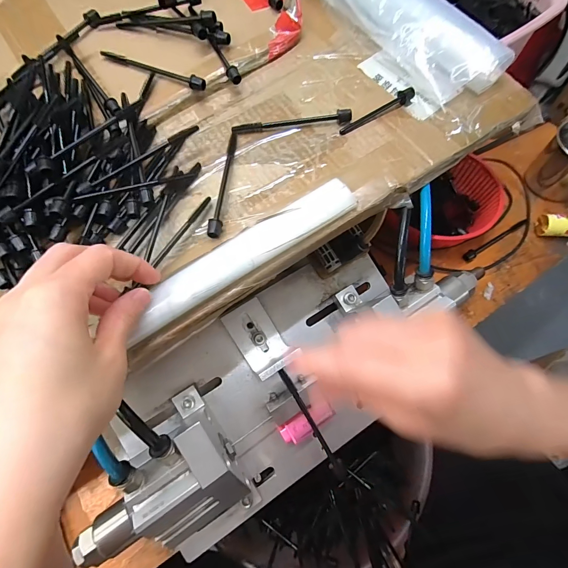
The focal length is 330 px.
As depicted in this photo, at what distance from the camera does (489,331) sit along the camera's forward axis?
4.688 feet

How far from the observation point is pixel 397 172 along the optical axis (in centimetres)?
25.5

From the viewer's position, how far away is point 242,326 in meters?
0.292

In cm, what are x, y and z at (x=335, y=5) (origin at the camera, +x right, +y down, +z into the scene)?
(5.0, -26.9, 31.5)

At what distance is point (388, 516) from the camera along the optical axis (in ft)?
1.364

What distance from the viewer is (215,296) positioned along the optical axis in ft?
0.727

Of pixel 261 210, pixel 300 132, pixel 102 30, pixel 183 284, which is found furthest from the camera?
pixel 102 30

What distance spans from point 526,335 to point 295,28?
4.877 ft

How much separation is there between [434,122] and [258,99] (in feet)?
0.503

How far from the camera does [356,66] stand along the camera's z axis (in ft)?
0.992

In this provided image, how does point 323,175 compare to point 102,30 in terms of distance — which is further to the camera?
point 102,30

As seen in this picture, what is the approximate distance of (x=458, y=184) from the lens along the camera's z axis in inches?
16.58

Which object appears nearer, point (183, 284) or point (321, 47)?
point (183, 284)

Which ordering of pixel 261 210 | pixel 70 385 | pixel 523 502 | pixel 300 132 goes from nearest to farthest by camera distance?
1. pixel 70 385
2. pixel 261 210
3. pixel 300 132
4. pixel 523 502

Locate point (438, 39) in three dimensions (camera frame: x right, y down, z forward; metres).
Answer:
(0.131, -0.206, 0.276)

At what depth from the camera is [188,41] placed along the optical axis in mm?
301

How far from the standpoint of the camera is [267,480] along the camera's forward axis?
0.281m

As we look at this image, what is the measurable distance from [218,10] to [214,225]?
8.91 inches

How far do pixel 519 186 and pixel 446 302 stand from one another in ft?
0.870

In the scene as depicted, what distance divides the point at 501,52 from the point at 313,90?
0.155 metres

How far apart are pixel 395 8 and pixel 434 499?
553 millimetres

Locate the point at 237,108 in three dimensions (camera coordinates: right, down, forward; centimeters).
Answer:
(-4.1, -15.4, 28.7)

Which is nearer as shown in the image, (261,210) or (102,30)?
(261,210)
